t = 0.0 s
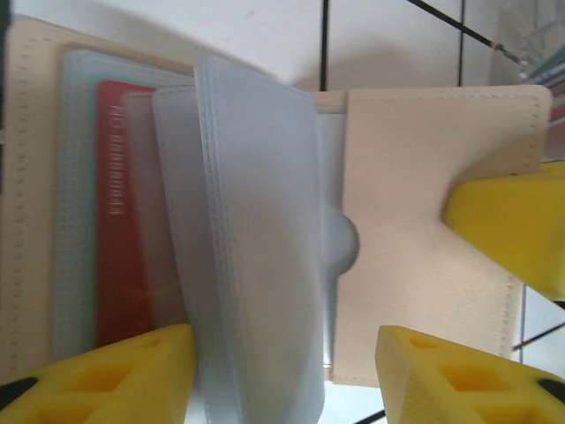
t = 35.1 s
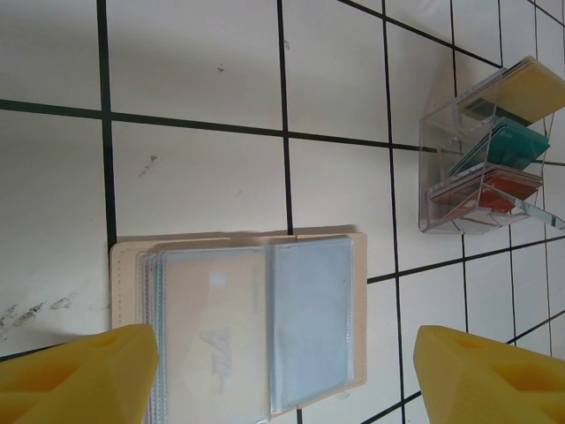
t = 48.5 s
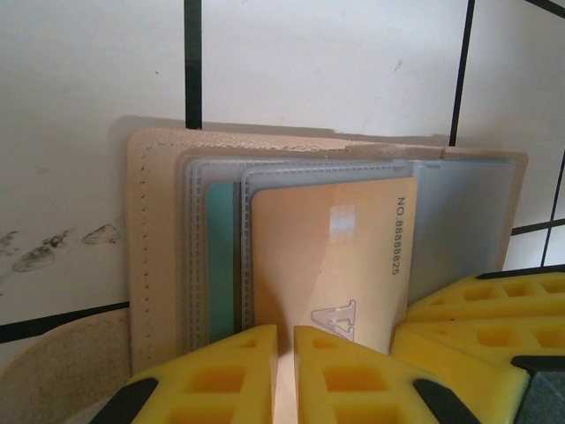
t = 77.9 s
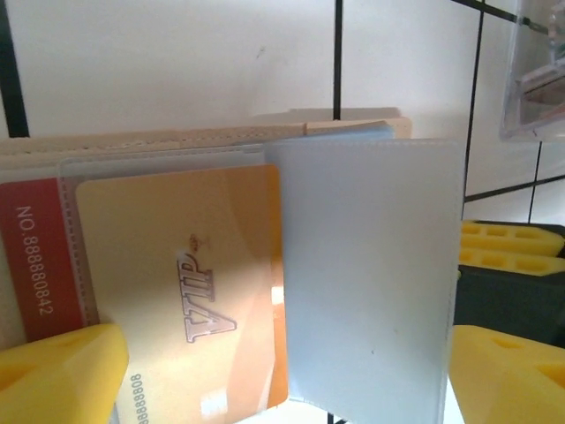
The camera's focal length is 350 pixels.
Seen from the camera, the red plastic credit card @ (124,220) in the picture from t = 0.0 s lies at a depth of 8.9 cm.
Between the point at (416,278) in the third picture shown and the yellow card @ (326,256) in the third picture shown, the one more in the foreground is the yellow card @ (326,256) in the third picture shown.
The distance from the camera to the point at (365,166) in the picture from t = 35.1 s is 25.2 cm.
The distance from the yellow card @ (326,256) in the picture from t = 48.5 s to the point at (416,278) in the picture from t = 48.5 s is 4.4 cm.
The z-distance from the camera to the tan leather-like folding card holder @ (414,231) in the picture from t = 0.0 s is 12.0 cm.
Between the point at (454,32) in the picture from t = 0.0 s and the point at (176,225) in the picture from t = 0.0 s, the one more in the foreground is the point at (176,225) in the picture from t = 0.0 s.
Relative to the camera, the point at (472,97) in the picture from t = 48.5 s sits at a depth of 13.2 cm.
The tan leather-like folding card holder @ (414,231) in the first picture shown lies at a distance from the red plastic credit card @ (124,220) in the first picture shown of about 9.2 cm.
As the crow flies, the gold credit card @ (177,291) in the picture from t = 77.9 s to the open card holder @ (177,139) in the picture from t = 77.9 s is 4.3 cm.
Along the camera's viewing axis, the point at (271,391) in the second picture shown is 19.3 cm out.
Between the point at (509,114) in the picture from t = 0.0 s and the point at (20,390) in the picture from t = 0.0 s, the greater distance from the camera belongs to the point at (509,114) in the picture from t = 0.0 s.
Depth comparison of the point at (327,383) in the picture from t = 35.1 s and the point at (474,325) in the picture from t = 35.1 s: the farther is the point at (474,325) in the picture from t = 35.1 s.
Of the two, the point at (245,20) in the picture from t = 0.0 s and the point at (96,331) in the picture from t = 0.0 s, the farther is the point at (245,20) in the picture from t = 0.0 s.
